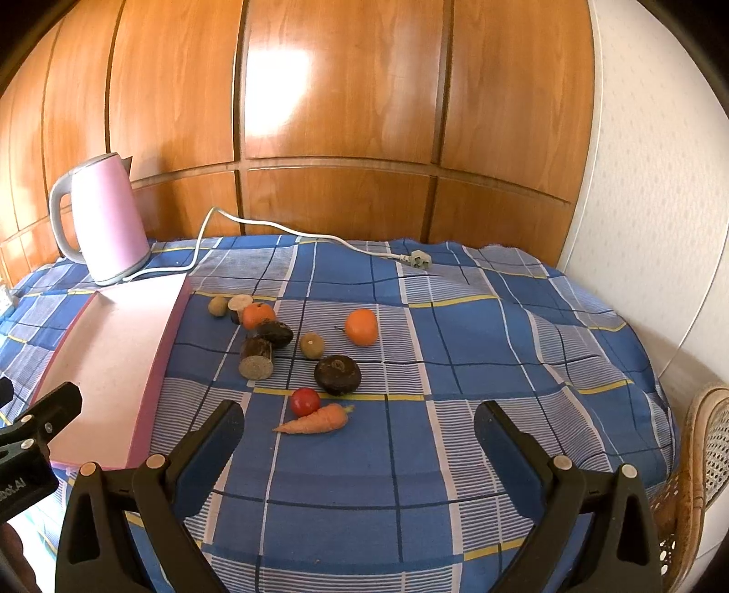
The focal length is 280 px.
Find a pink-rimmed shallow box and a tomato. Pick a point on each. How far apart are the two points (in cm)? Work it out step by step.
Pink-rimmed shallow box: at (125, 318), depth ≈ 29.7 cm
Tomato: at (305, 400), depth ≈ 22.3 cm
Difference across the image ≈ 29.5 cm
Depth difference = 29.7 - 22.3 = 7.4 cm
Total distance = √(difference across the image² + depth difference²) = √(29.5² + 7.4²) = 30.4 cm
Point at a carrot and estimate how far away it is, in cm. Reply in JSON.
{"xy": [327, 418], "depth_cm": 21.2}
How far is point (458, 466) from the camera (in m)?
0.193
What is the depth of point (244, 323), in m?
0.299
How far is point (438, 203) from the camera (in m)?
0.518
